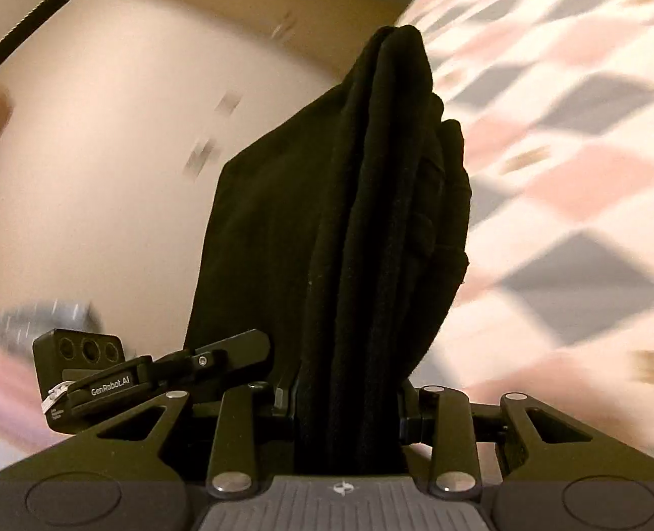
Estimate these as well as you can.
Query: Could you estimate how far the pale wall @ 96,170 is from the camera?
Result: Approx. 1.69 m.
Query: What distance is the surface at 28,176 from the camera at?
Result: Approx. 1.54 m.
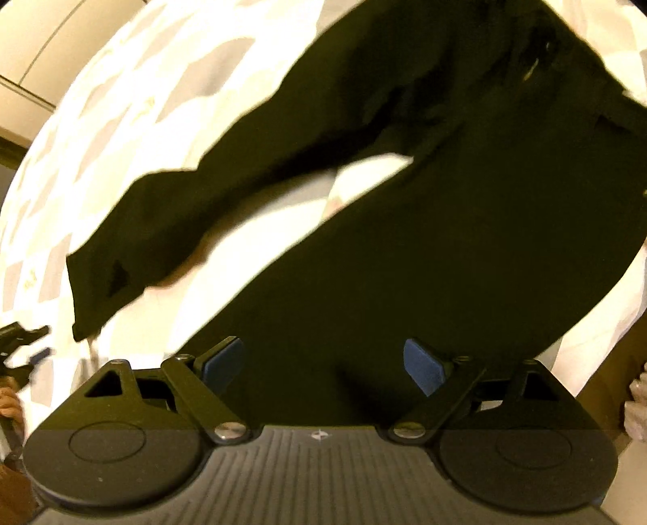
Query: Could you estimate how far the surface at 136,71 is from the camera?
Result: Approx. 0.53 m.
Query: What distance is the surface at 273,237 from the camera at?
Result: Approx. 0.32 m.
